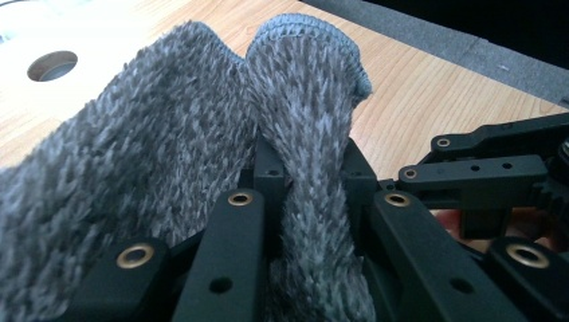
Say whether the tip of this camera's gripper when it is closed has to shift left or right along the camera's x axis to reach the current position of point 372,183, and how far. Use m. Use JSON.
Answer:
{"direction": "right", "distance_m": 0.021}

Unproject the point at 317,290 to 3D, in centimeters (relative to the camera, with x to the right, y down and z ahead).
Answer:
(0.8, 3.1, 7.0)

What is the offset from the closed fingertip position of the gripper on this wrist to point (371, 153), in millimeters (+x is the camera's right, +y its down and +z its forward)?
(63, -1, 122)

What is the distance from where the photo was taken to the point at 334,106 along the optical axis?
0.094 metres

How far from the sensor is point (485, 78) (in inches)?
10.77

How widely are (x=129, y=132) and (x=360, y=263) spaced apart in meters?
0.085

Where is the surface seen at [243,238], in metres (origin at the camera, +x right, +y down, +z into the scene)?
(-0.009, 0.016, 0.062)

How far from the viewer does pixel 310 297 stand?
71 mm

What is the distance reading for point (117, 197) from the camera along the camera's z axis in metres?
0.094

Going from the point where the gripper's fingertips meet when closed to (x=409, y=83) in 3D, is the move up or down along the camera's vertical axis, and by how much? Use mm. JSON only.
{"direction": "up", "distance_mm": 68}

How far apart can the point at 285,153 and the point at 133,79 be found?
65 millimetres

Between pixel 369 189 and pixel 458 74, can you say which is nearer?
pixel 369 189

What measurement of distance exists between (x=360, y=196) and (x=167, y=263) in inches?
2.09

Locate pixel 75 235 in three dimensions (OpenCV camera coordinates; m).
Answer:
(-0.060, 0.021, 0.084)

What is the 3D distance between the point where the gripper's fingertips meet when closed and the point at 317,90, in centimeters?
2.3

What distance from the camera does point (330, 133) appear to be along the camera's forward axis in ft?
0.296

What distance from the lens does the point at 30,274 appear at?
0.246ft

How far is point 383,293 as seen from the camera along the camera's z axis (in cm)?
6.6

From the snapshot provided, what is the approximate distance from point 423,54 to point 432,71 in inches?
1.07

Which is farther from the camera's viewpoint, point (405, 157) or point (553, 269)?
point (405, 157)

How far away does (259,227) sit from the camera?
2.58 inches

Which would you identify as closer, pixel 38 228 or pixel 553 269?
pixel 553 269

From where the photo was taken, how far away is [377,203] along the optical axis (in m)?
0.074

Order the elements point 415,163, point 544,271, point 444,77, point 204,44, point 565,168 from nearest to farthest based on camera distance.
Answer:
point 544,271
point 565,168
point 204,44
point 415,163
point 444,77

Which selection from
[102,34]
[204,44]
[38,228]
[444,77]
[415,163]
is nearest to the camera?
[38,228]

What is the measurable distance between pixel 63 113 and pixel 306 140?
0.283 metres

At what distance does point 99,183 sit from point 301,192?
62mm
